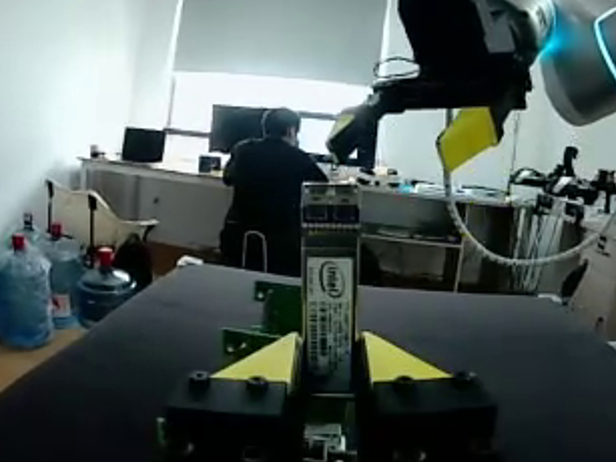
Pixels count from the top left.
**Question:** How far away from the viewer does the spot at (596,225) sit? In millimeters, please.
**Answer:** 1739 millimeters from the camera.

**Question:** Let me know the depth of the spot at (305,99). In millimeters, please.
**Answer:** The depth is 2962 millimeters.

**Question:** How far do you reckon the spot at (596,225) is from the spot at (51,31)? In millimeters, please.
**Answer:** My estimate is 3203 millimeters.

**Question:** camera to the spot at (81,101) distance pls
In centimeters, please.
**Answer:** Close to 244.7 centimeters.

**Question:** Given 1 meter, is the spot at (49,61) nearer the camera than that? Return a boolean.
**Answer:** false

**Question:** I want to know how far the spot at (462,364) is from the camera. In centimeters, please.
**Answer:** The depth is 46.5 centimeters.

